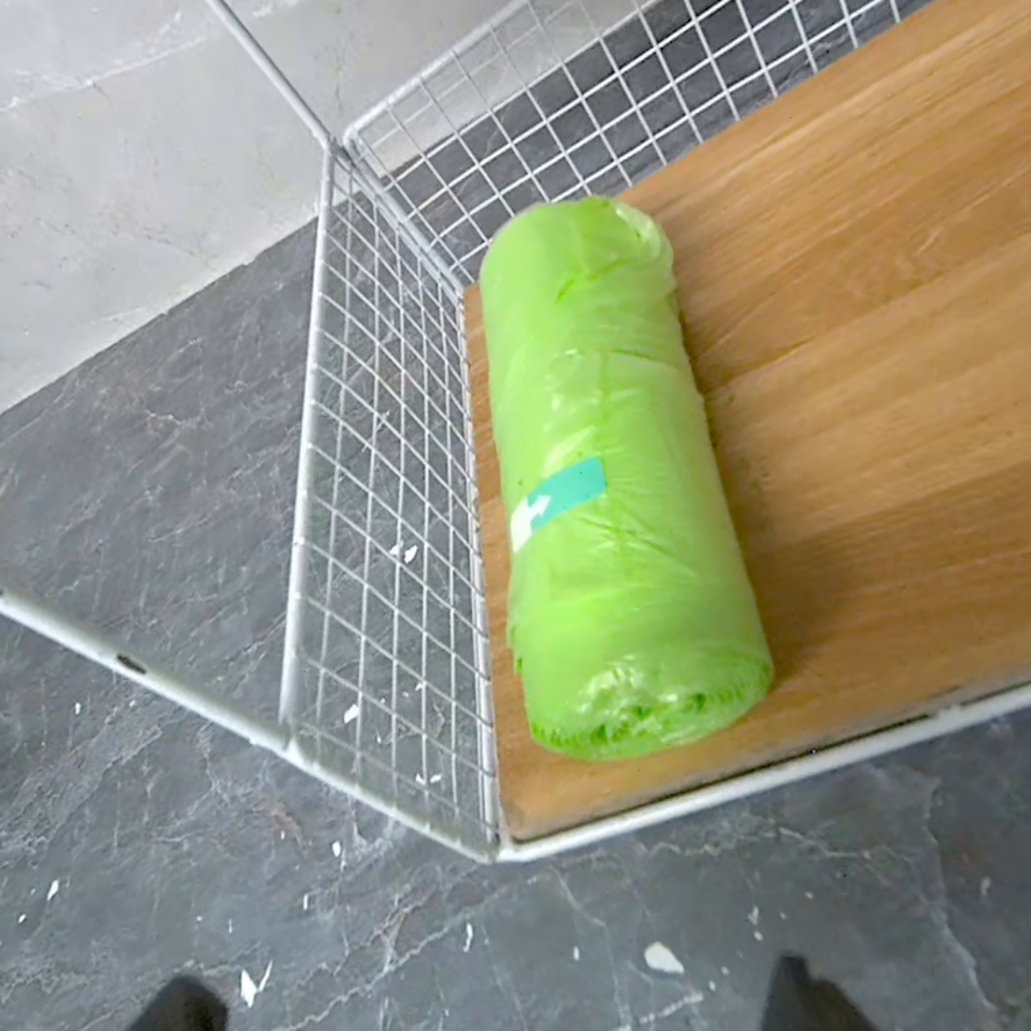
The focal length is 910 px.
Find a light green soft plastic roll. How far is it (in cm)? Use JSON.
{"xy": [634, 626], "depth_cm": 17.8}
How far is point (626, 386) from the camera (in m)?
0.210
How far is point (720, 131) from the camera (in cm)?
31.6
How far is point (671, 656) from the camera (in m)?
0.175
